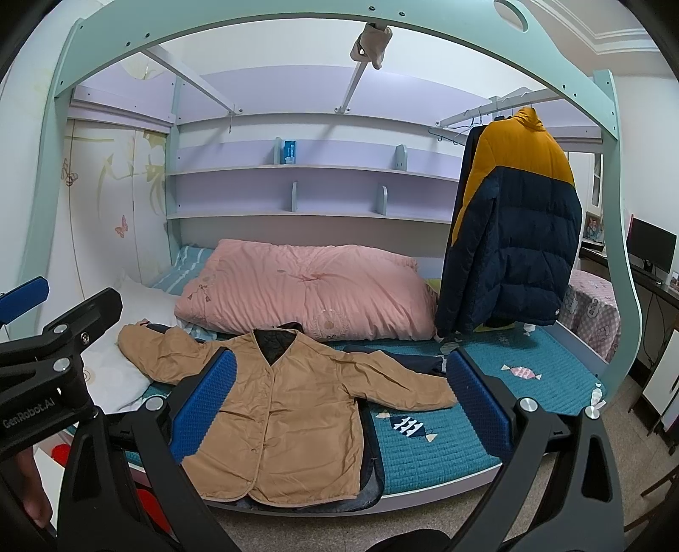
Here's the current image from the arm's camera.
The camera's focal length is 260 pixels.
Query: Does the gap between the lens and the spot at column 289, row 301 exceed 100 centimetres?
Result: no
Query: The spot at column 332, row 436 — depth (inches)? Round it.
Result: 19 inches
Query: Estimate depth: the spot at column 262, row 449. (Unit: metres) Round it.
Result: 0.45 metres
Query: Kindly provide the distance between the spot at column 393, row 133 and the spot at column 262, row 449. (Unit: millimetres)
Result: 1461 millimetres
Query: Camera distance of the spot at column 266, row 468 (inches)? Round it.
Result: 16 inches
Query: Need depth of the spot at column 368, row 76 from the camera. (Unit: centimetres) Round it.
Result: 109 centimetres
